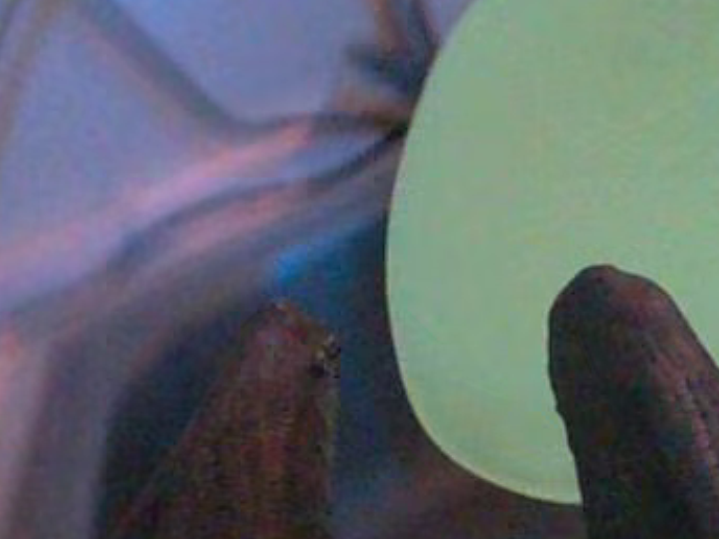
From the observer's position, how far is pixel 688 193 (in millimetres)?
228

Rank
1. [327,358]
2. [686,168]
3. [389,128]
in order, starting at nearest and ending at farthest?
[327,358] < [686,168] < [389,128]

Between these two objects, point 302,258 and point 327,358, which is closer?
point 327,358

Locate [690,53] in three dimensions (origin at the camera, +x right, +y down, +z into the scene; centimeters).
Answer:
(10.2, -6.7, 25.7)

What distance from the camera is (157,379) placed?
1.411 ft

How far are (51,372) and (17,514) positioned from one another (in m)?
0.127

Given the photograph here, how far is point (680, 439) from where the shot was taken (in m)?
0.068

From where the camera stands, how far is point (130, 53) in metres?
0.510

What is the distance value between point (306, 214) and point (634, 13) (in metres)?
0.256

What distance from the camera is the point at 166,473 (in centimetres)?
7.3

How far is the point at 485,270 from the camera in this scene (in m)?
0.246

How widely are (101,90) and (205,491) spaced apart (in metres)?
0.485

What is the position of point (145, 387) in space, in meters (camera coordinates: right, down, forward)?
(-0.106, 0.059, 0.422)

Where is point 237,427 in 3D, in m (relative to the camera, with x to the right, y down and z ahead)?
(-0.011, 0.014, 0.076)

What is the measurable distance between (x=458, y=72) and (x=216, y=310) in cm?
22.2

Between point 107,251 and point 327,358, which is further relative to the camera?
point 107,251

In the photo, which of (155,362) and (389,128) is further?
(389,128)

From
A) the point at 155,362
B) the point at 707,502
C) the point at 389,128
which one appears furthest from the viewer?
the point at 389,128

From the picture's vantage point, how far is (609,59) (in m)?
0.273

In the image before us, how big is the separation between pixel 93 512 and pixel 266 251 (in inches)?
7.58

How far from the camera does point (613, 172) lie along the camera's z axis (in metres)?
0.249

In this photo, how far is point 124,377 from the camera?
417 mm
